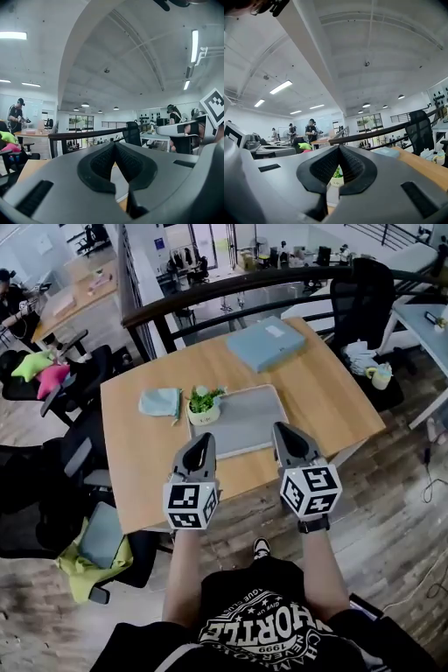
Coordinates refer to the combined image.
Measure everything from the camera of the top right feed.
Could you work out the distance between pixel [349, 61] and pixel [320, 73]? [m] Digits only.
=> 1.94
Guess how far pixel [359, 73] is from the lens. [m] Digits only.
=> 2.97
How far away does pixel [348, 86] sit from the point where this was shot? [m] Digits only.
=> 4.10
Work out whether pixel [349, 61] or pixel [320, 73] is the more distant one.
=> pixel [349, 61]
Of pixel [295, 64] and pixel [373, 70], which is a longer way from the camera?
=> pixel [373, 70]
